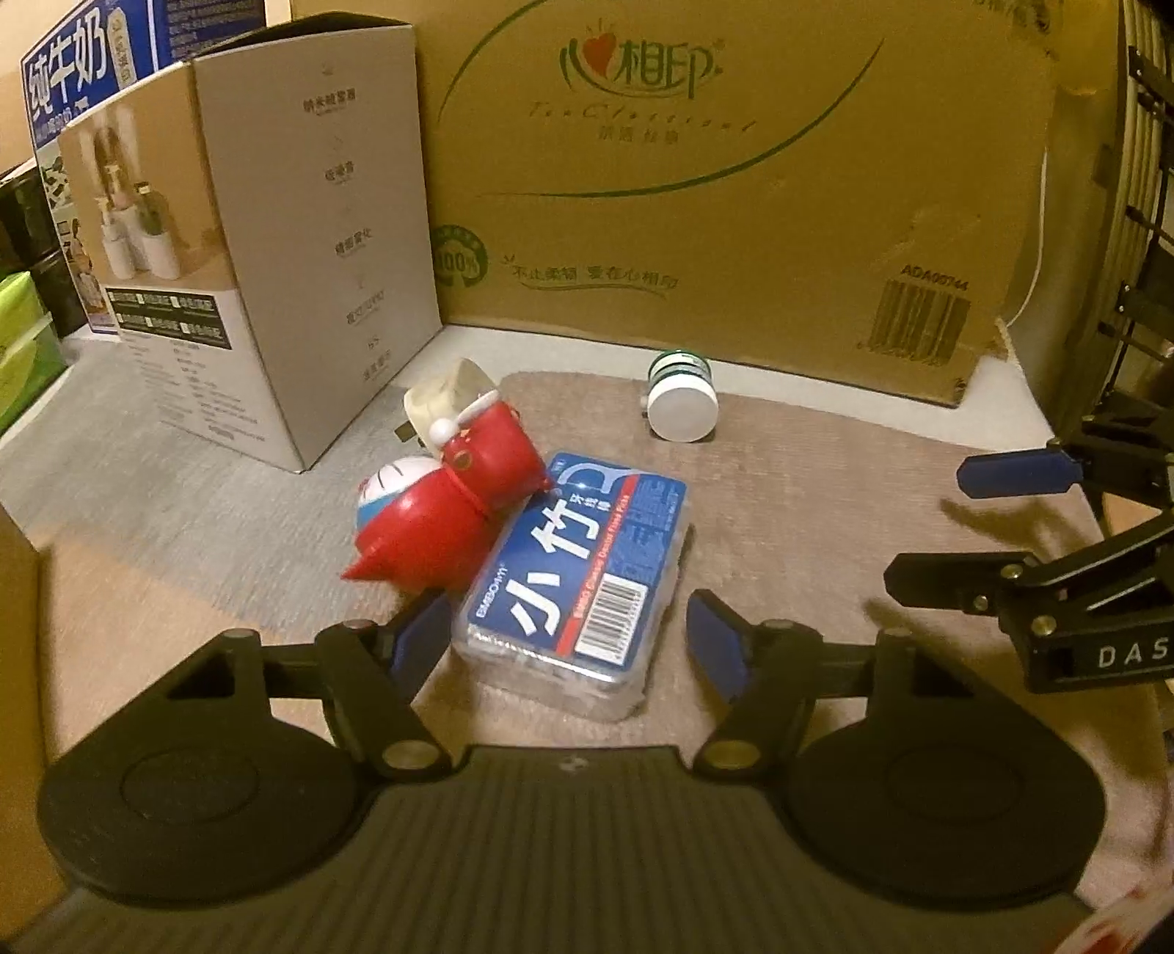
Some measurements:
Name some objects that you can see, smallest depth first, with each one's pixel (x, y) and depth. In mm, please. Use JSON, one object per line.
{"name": "blue milk carton box", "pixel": [566, 610], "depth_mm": 146}
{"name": "red cartoon figurine", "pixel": [423, 522], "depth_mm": 149}
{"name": "white cardboard box", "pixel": [252, 213], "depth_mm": 154}
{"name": "large brown cardboard box", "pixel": [841, 190], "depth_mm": 206}
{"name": "small white-capped bottle", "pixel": [680, 403], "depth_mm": 227}

